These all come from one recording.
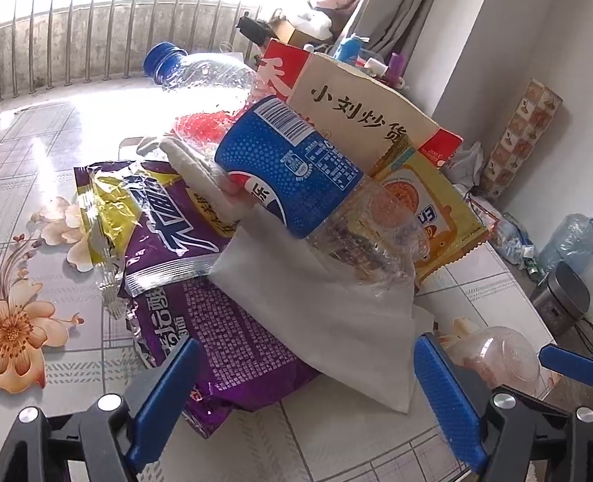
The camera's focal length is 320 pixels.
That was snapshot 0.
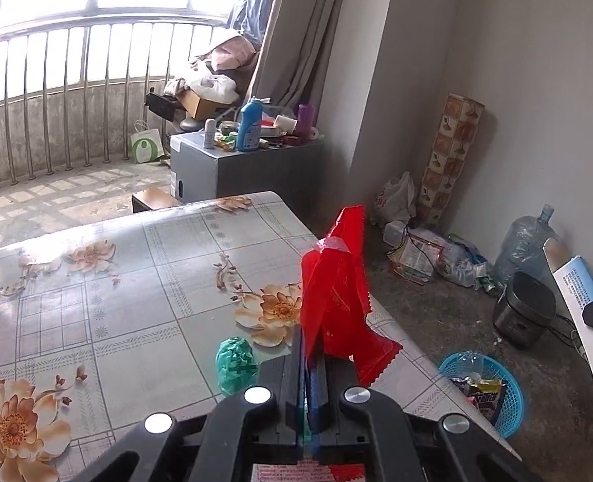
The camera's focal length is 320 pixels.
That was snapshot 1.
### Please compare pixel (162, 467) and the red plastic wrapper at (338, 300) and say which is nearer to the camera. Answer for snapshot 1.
Pixel (162, 467) is closest.

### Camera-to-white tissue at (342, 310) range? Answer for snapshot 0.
It's roughly 21.2cm from the lens.

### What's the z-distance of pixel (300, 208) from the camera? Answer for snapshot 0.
Depth: 19.1cm.

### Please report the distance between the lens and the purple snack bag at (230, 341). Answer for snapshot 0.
That's 15.3cm.

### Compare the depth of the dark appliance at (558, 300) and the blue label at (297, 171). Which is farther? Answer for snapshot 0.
Farther: the dark appliance

